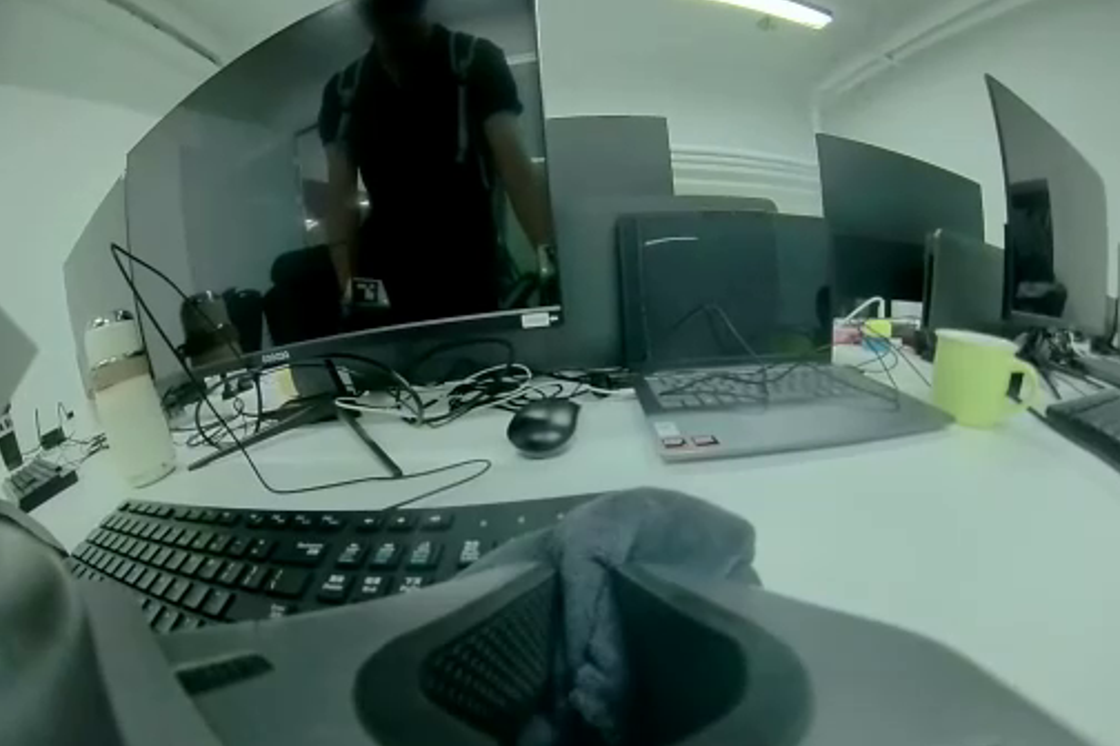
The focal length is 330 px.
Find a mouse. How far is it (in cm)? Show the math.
Pixel: (541, 425)
Edges: (507, 427), (576, 427)
Apparent span = 576 − 507 = 69 px
Actual span ≈ 5.9 cm
Distance = focal length × actual span ÷ apparent span = 330 × 5.9 ÷ 69 = 28.2 cm
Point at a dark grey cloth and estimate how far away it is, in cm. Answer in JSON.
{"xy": [623, 558], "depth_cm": 10.5}
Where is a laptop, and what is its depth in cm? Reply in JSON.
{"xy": [765, 402], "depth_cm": 32.1}
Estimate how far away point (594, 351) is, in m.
0.471
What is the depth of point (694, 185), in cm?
274.1
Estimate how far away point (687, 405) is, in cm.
33.1
